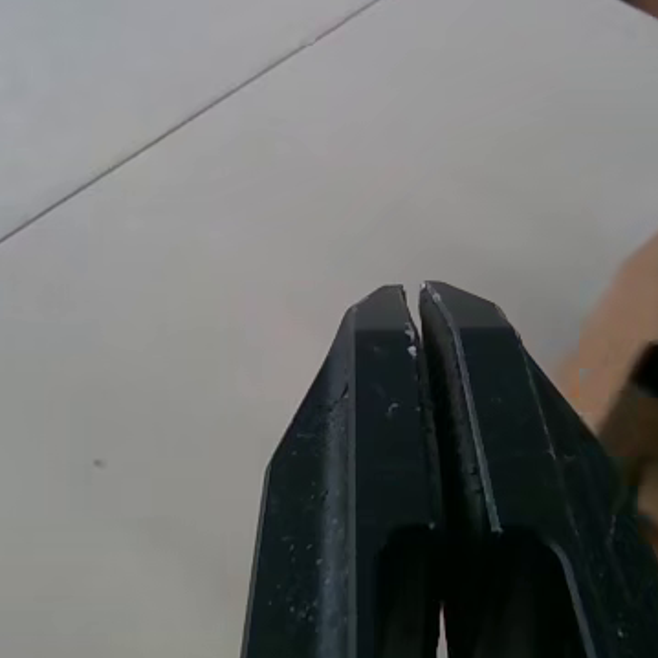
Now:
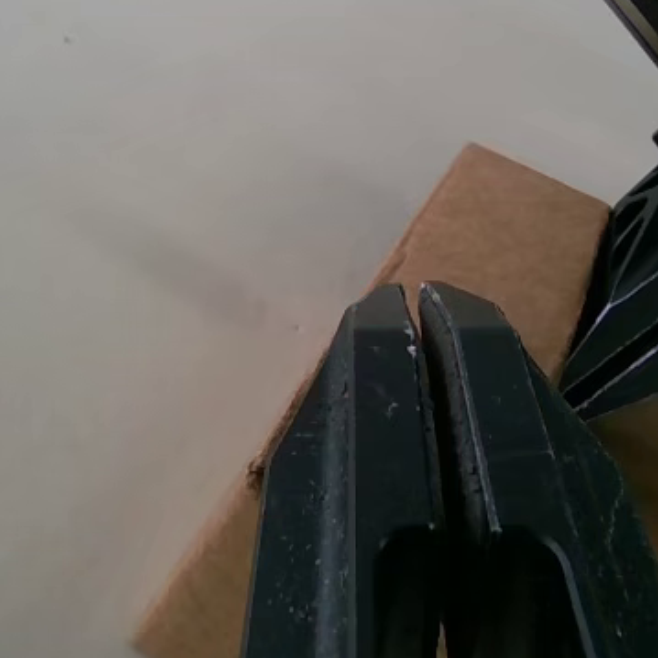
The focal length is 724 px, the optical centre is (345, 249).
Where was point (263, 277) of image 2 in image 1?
hidden
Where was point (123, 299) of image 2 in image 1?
hidden
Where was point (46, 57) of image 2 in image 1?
[280, 200]
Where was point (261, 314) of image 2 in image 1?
hidden
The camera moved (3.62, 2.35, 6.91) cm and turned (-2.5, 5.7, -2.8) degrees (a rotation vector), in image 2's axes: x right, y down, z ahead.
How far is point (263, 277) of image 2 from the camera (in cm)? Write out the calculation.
Same point in image 1: hidden, so can't triangulate
Estimated depth: about 19.0 cm
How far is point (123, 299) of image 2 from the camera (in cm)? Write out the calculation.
Same point in image 1: hidden, so can't triangulate
Estimated depth: about 16.9 cm
